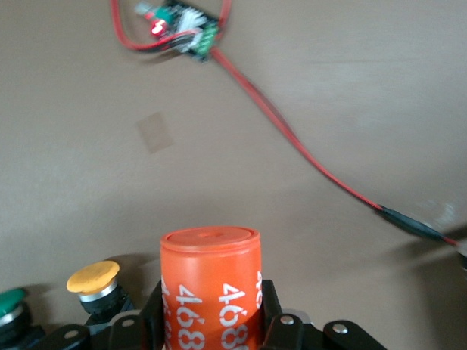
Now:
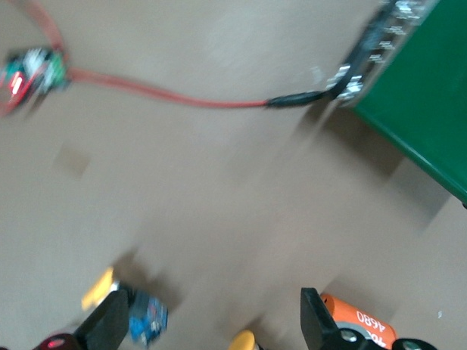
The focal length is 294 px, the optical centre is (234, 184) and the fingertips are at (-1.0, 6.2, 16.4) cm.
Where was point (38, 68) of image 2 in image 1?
[190, 28]
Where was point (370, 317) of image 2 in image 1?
out of view
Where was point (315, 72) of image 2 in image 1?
[447, 210]
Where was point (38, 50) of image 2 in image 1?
[199, 13]
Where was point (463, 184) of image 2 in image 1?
out of view
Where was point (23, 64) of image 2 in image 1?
[178, 15]
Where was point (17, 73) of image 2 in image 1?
[162, 21]
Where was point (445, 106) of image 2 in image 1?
out of view
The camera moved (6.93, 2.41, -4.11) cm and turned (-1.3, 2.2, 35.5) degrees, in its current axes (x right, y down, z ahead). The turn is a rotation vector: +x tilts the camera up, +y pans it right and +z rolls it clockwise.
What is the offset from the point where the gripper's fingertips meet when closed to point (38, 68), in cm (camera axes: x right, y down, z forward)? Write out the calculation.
Same point in image 1: (190, 28)
Lens distortion: small
Corrected for the turn = (190, 28) rotated by (1.3, -2.2, -35.5) degrees = (92, 77)
Disparity in x = 92 - 38 = 54 px
Pixels from centre = 92 - 234 = -142 px
Depth = (focal length · move right - pixels from centre · move ahead) / disparity = (294 · 6.93 - (-142) · (-4.11)) / 54 = (2037.42 - 583.62) / 54 = 1453.8 / 54 = 26.9 cm
Right of the camera ≈ -18.2 cm
Down from the camera ≈ -10.8 cm
From the fingertips = (right, down, depth) - fingertips = (-18.2, -10.8, 26.9) - (-1.0, 6.2, 16.4) = (-17.2, -17.0, 10.5) cm
Is that point where the fingertips would close? no
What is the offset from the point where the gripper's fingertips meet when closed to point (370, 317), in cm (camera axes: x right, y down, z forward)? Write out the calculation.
Same point in image 1: out of view, so can't triangulate
Estimated depth ≈ 30.3 cm
Right of the camera = (x - centre x) · depth / focal length = (370 - 234) · 30.3 / 294 = 14.0 cm
Down from the camera = (y - centre y) · depth / focal length = (317 - 184) · 30.3 / 294 = 13.7 cm
From the fingertips = (right, down, depth) - fingertips = (14.0, 13.7, 30.3) - (-1.0, 6.2, 16.4) = (15.0, 7.5, 13.9) cm
Is that point where the fingertips would close? no
